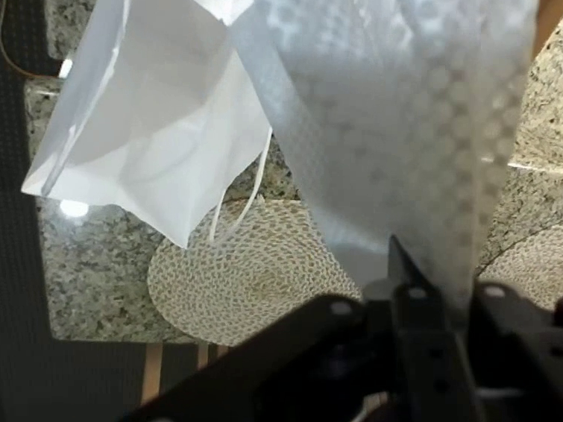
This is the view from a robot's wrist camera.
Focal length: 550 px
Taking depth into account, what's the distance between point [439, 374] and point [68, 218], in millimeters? 718
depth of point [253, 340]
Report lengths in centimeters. 10.9
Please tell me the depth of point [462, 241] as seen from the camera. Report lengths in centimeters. 13.5
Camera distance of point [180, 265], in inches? 32.0
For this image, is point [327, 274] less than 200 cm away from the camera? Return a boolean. true
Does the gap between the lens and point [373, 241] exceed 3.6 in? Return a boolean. true
